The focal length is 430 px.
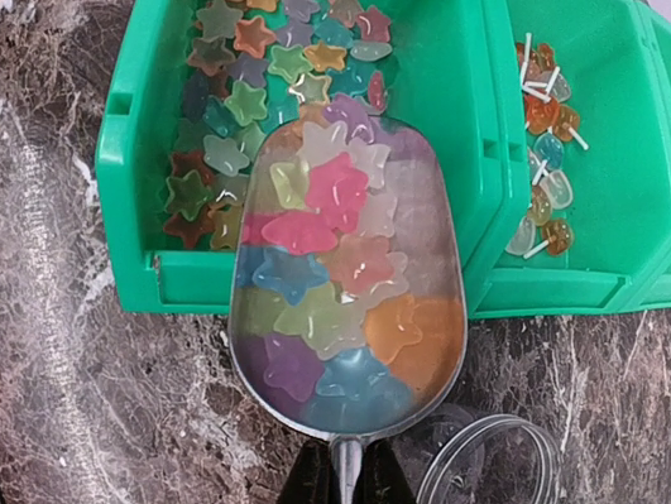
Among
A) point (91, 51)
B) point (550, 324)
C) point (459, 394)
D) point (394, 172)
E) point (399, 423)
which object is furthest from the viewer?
point (550, 324)

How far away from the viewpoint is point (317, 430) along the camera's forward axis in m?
0.092

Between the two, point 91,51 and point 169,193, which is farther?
point 91,51

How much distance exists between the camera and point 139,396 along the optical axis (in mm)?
181

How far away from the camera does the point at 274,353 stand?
100 millimetres

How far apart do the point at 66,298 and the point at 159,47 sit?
125 mm

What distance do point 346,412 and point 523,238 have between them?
0.531 feet

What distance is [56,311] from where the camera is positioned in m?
0.172

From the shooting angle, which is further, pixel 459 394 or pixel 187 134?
pixel 459 394

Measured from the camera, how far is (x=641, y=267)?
0.605 ft

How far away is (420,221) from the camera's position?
0.381 ft

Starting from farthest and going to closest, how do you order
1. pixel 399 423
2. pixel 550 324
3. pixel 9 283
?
1. pixel 550 324
2. pixel 9 283
3. pixel 399 423

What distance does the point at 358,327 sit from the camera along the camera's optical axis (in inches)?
4.09

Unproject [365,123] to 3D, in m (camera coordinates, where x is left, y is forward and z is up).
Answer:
(-0.009, 0.131, 0.040)

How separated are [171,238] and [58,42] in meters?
0.135

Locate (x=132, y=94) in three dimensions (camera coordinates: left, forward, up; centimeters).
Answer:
(5.6, 10.4, 4.3)

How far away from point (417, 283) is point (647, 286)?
0.169 meters

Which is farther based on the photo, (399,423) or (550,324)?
(550,324)

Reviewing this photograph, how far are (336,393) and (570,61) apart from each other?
248 millimetres

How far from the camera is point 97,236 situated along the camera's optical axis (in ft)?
0.597

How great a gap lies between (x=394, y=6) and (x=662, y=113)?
153 mm

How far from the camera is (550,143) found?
22.7cm

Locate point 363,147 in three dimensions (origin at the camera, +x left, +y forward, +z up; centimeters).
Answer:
(-0.8, 12.7, 3.1)
